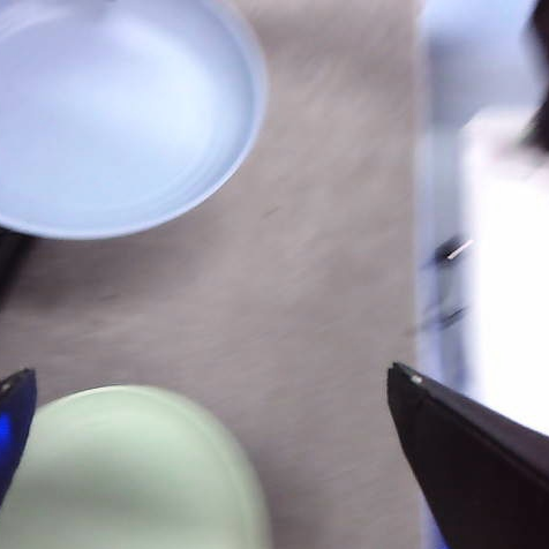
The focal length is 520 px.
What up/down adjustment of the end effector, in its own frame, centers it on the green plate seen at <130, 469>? 17.7 centimetres down
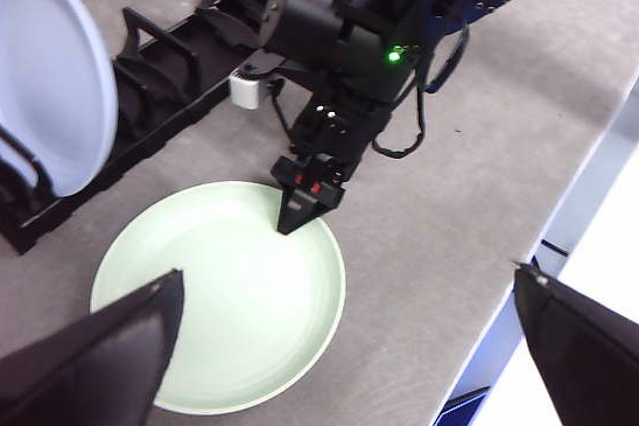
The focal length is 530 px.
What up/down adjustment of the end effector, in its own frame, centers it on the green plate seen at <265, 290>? 17.7 centimetres down
